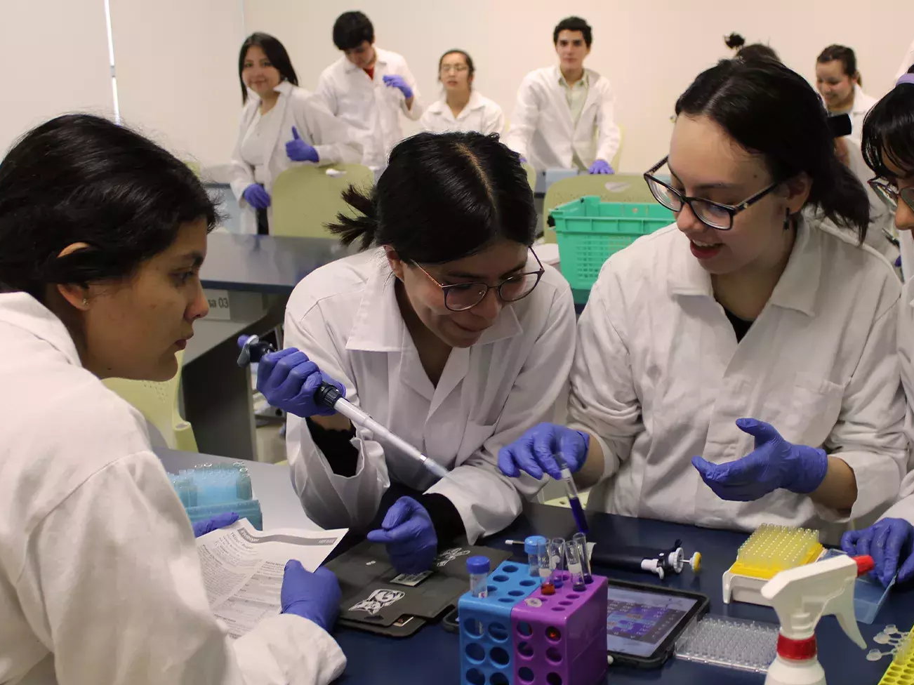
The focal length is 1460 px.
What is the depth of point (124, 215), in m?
1.30
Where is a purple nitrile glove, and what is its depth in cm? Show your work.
Pixel: (764, 467)
Edges: (700, 475), (827, 459)
Apparent span = √((827 - 700)² + (475 - 459)²) = 128 px
Actual span ≈ 13.8 cm
Distance = focal length × actual span / apparent span = 1460 × 13.8 / 128 = 157.4 cm
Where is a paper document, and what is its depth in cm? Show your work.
Pixel: (255, 569)
Edges: (208, 598), (345, 529)
Apparent span = √((345 - 208)² + (598 - 529)²) = 153 px
Actual span ≈ 16.2 cm
Distance = focal length × actual span / apparent span = 1460 × 16.2 / 153 = 154.6 cm
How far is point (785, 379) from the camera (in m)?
1.74
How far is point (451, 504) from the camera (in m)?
1.60
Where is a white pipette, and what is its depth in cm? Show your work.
Pixel: (342, 408)
Edges: (239, 340), (446, 472)
Apparent span = √((446 - 239)² + (472 - 340)²) = 246 px
Actual span ≈ 27.1 cm
Distance = focal length × actual span / apparent span = 1460 × 27.1 / 246 = 160.8 cm
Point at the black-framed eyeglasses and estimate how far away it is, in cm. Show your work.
Pixel: (480, 289)
Edges: (443, 293), (540, 282)
Apparent span = √((540 - 443)² + (293 - 282)²) = 98 px
Actual span ≈ 11.1 cm
Distance = focal length × actual span / apparent span = 1460 × 11.1 / 98 = 165.4 cm
